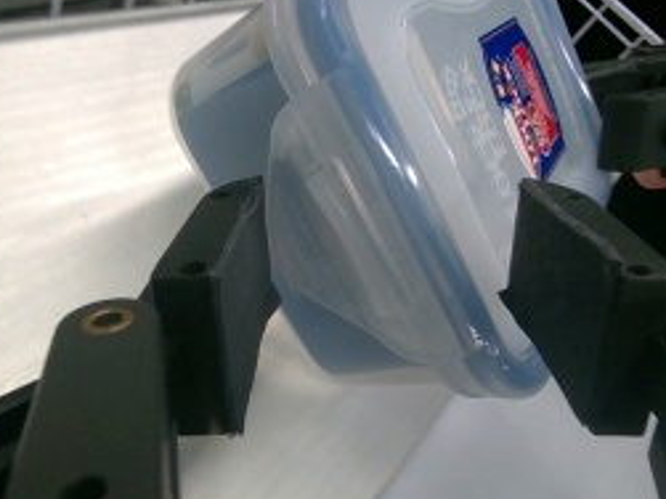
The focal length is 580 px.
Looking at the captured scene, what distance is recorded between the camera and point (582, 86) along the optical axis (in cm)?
19.1

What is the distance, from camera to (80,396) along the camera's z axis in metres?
0.062

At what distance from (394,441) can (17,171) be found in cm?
29.3

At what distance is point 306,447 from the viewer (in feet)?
1.121

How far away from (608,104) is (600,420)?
113 mm

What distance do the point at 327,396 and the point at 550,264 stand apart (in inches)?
11.51

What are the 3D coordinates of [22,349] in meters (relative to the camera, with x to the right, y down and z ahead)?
(-0.156, 0.050, 0.296)

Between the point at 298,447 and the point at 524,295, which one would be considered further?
the point at 298,447

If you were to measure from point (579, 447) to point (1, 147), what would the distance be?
18.43 inches

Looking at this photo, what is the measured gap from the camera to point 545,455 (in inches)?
16.91

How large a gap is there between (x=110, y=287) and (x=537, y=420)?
0.328 meters

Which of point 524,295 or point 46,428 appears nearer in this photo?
point 46,428

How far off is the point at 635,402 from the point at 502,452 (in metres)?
0.363

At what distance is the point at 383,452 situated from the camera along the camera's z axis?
1.203 ft

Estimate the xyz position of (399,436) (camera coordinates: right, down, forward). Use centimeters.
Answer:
(4.4, 12.3, 37.9)

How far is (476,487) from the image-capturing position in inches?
15.16

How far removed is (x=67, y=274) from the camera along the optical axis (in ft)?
1.102

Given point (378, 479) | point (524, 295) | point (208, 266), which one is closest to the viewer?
point (208, 266)

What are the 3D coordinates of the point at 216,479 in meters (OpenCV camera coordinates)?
(-0.060, 0.119, 0.303)

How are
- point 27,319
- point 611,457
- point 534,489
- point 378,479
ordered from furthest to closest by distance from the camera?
point 611,457
point 534,489
point 378,479
point 27,319

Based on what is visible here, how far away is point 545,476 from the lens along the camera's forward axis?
41.8 centimetres

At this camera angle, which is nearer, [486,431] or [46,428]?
[46,428]

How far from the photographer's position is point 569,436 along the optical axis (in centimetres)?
45.2
